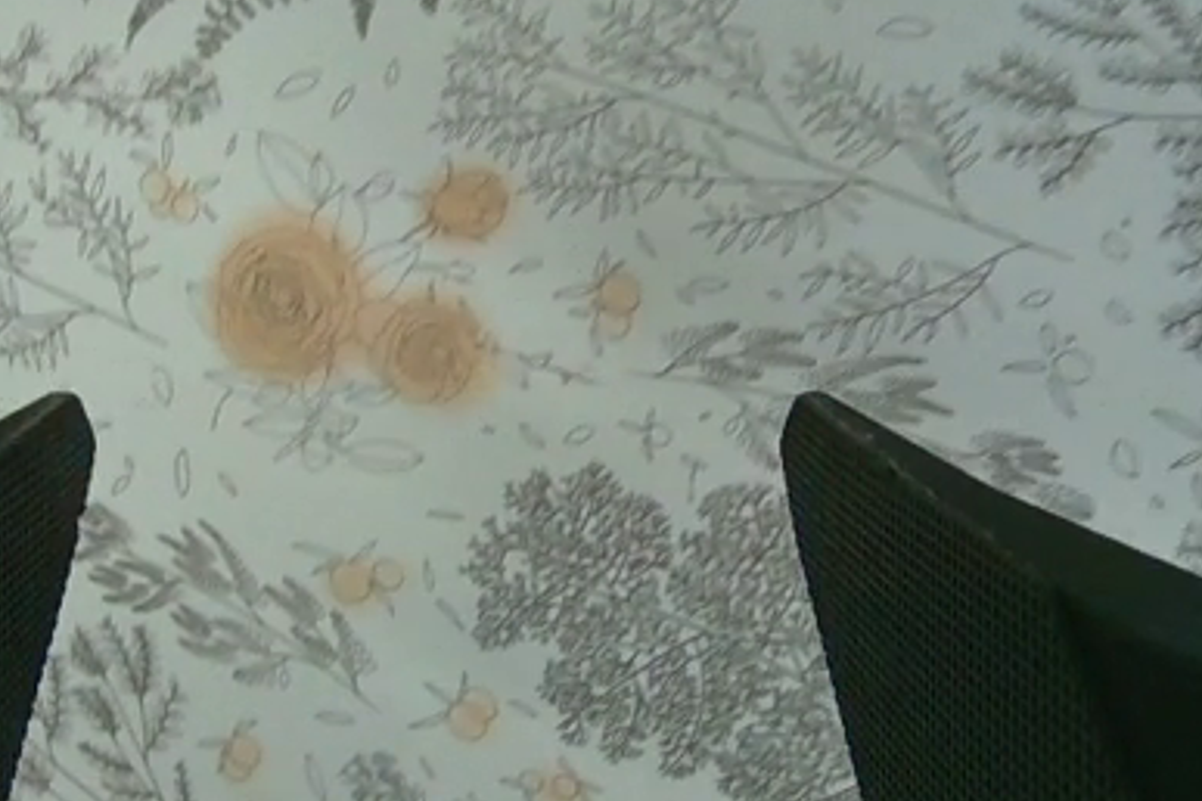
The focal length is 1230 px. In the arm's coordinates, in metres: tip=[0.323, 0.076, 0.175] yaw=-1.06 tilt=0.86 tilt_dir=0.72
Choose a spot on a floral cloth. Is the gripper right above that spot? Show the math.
Floral cloth: at (427, 1)
Spot straight below the gripper: (596, 316)
Gap right in the picture ≈ -0.044 m
Gap up in the picture ≈ 0.080 m
Picture right, in the arm's axes = (cos(yaw), sin(yaw)) = (cos(-1.06), sin(-1.06)) = (0.489, -0.872)
Picture up, in the arm's axes = (-sin(yaw), cos(yaw)) = (0.872, 0.489)
Move = gap right × picture right + gap up × picture up = -0.044 × (0.489, -0.872) + 0.080 × (0.872, 0.489) = (0.048, 0.077) m
Target = tip + move = (0.323, 0.076) + (0.048, 0.077) = (0.371, 0.153) m
Length of the move = √(0.048² + 0.077²) = 0.091 m
Lined up (within 0.02 m)? 0.091 ≥ 0.02, so no
